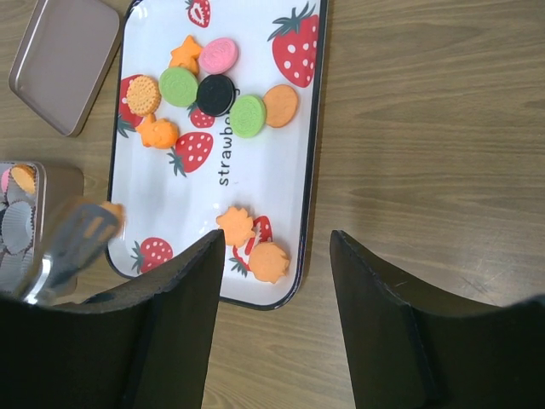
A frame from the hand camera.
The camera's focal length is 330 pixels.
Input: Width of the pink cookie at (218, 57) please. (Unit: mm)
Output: 43
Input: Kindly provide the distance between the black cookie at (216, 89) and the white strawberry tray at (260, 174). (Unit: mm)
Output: 105
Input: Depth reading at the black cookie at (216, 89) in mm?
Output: 358
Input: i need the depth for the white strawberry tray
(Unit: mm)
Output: 346
